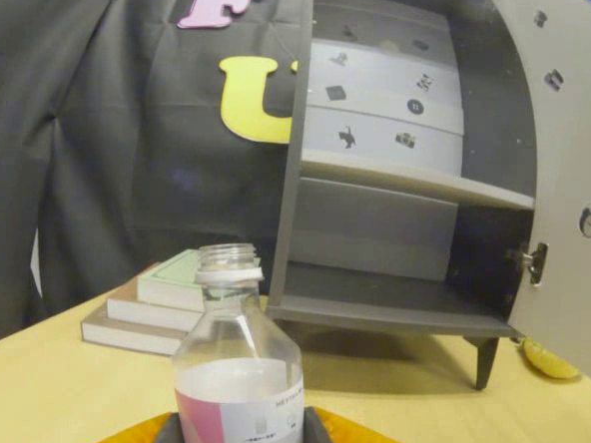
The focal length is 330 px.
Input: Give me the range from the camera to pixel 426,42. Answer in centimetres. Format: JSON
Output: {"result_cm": 64.4}
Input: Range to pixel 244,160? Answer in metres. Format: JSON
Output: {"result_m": 0.839}
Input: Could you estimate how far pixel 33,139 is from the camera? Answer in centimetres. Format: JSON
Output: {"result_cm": 68.5}
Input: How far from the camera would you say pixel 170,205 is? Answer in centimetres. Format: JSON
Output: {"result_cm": 84.4}
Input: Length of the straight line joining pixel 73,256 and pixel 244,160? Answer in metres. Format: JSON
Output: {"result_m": 0.638}
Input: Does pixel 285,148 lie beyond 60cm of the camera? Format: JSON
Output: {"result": true}
